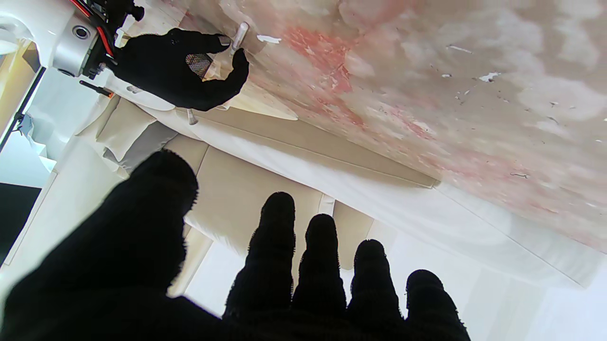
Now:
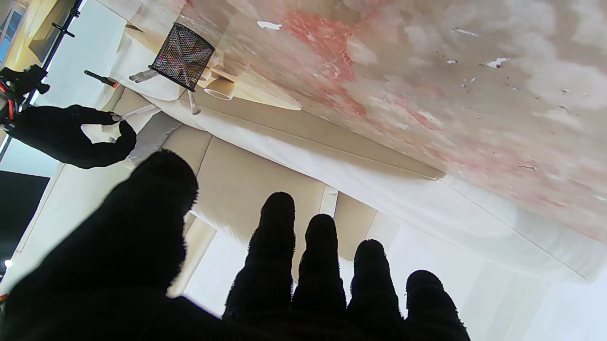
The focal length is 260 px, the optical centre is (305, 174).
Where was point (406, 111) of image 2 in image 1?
[401, 121]
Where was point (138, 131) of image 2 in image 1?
[133, 141]
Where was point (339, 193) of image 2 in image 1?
[336, 202]
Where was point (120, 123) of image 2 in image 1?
moved
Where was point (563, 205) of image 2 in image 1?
[555, 212]
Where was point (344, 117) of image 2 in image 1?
[341, 127]
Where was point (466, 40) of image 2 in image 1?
[460, 56]
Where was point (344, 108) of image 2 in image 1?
[340, 118]
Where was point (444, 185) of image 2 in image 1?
[439, 193]
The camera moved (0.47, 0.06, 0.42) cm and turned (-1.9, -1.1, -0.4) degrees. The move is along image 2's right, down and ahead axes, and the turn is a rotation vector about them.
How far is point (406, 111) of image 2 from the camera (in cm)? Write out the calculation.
Match in image 1: (401, 121)
Lens distortion: small
Corrected for the turn = (401, 121) rotated by (1.9, 1.1, 0.4) degrees = (408, 112)
Disparity in x = 408 - 406 = 2 px, too small to triangulate
Estimated depth ~ 29.9 cm
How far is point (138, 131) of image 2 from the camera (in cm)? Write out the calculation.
Match in image 1: (133, 141)
Lens distortion: small
Corrected for the turn = (133, 141) rotated by (1.9, 1.1, 0.4) degrees = (140, 131)
Disparity in x = 140 - 138 = 2 px, too small to triangulate
Estimated depth ~ 80.3 cm
